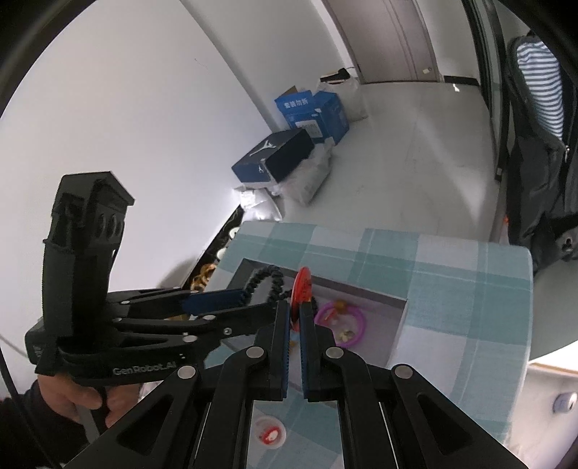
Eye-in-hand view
The surface at x=228, y=167 appears at a camera distance of 102.7 centimeters.
Between the surface at x=385, y=83 and the surface at x=205, y=100, the greater distance from the camera belongs to the surface at x=385, y=83.
The distance from the surface at x=385, y=83 to the surface at x=211, y=246 is 211.1 centimeters.
The distance from the camera to the surface at x=199, y=257 comes out to 102.3 centimeters.
